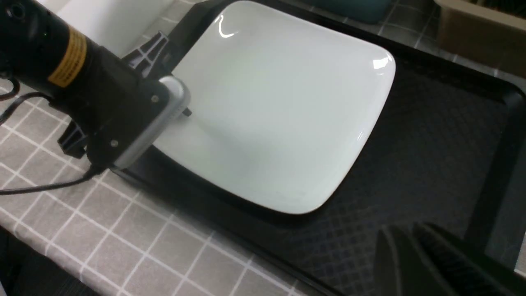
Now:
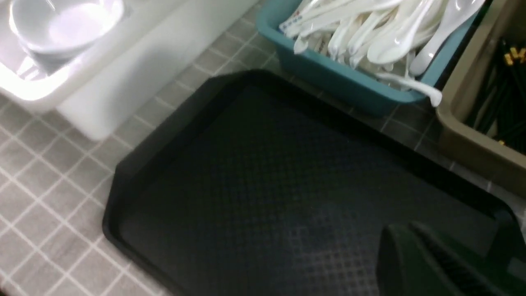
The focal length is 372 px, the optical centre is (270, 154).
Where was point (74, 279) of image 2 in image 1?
[83, 215]
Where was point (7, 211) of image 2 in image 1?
[10, 160]
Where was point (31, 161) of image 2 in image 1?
[28, 112]
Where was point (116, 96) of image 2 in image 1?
[101, 31]
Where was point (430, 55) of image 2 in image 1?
out of view
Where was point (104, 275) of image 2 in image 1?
[114, 207]
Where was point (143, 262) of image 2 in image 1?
[150, 189]
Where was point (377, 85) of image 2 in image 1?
out of view
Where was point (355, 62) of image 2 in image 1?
out of view
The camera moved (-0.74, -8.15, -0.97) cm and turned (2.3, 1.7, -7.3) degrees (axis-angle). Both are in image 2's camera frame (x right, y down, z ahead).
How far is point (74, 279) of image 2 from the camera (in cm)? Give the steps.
In image 1: (83, 215)
Lens distortion: small
Corrected for the turn = (83, 215) rotated by (-2.3, -1.7, 7.3) degrees = (60, 206)
Parallax in y = 206 − 279 = -73 px
Pixels from centre = 206 − 154 = 52 px
Depth = (focal length × move down − pixels from centre × move ahead) / parallax = (372 × (-8.15) − 52 × (-0.97)) / (-73) = (-3031.8 − (-50.44)) / (-73) = -2981.36 / (-73) = 40.8 cm
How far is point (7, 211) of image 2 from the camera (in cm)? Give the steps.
In image 1: (10, 160)
Lens distortion: small
Corrected for the turn = (10, 160) rotated by (-2.3, -1.7, 7.3) degrees = (-6, 141)
Parallax in y = 141 − 211 = -70 px
Pixels from centre = 141 − 154 = -13 px
Depth = (focal length × move down − pixels from centre × move ahead) / parallax = (372 × (-8.15) − (-13) × (-0.97)) / (-70) = (-3031.8 − 12.61) / (-70) = -3044.41 / (-70) = 43.5 cm
